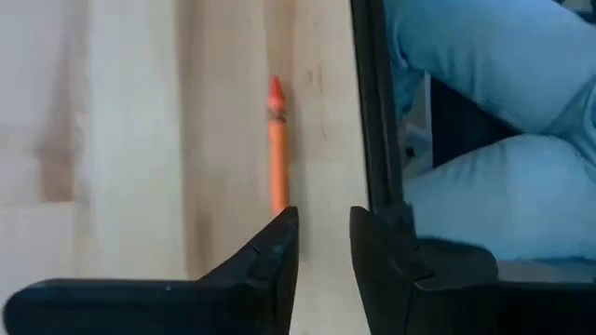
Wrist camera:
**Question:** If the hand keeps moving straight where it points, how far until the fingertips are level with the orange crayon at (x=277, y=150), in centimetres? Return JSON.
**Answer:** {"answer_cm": 4.4}

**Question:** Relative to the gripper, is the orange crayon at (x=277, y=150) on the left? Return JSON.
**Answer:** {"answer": true}

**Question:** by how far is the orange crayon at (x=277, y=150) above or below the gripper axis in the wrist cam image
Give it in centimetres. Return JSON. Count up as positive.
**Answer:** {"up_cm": 1.4}

